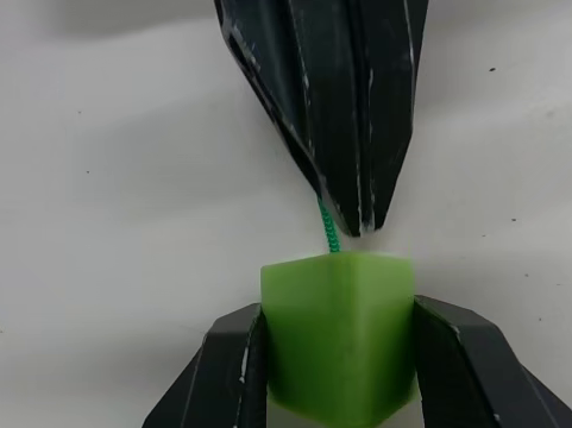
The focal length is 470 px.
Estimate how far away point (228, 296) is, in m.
0.102
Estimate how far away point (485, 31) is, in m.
0.110
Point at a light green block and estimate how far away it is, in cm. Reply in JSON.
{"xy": [337, 309], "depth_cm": 7.9}
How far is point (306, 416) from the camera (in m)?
0.084
